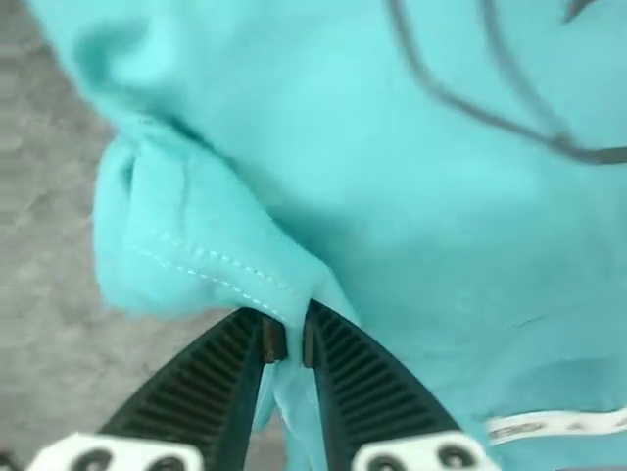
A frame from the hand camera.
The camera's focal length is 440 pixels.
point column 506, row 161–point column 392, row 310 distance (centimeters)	6
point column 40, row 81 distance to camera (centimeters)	13
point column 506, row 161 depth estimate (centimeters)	12
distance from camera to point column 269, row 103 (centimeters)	12
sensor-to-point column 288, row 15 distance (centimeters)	11
